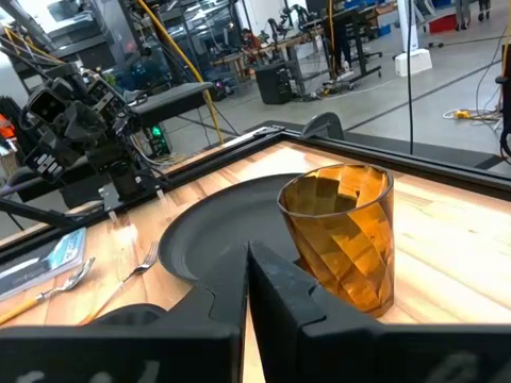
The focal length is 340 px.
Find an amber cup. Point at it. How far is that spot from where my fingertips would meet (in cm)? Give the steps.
Where the fingertips would meet: pixel (250, 253), depth ≈ 10.9 cm
Amber cup: pixel (336, 200), depth ≈ 31.5 cm
Forward = object depth - fingertip depth = 31.5 - 10.9 = 20.6 cm
Right of the fingertips ≈ 9.9 cm
Down from the fingertips ≈ -1.3 cm
Straight-line distance = sqrt(forward^2 + right^2 + down^2) = sqrt(20.6^2 + 9.9^2 + (-1.3)^2) = 22.9 cm
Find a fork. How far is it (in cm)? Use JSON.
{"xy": [137, 269], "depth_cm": 48.7}
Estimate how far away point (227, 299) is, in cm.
6.7
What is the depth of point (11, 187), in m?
1.08
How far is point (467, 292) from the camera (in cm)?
28.3
